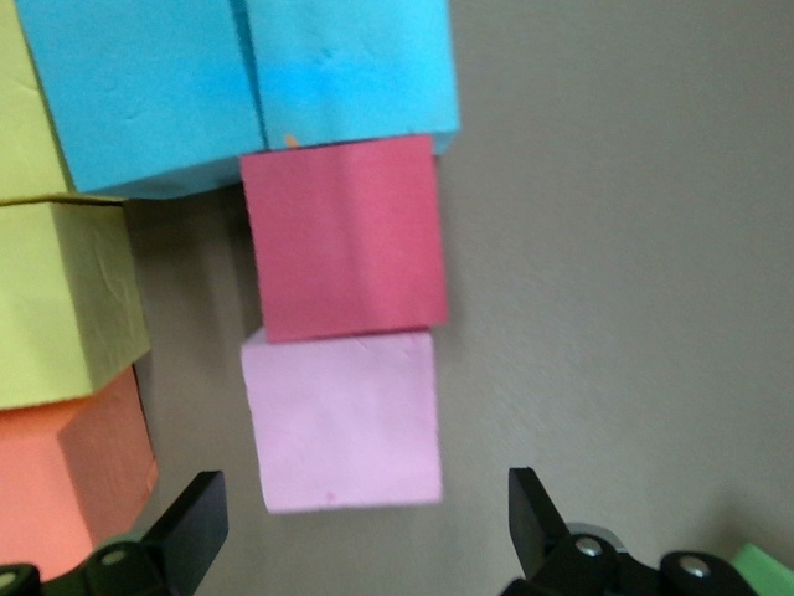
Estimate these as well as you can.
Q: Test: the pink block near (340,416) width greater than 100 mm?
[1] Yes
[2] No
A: [2] No
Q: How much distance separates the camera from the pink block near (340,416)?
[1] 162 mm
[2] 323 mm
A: [1] 162 mm
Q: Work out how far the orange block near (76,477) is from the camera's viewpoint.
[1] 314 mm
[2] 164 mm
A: [2] 164 mm
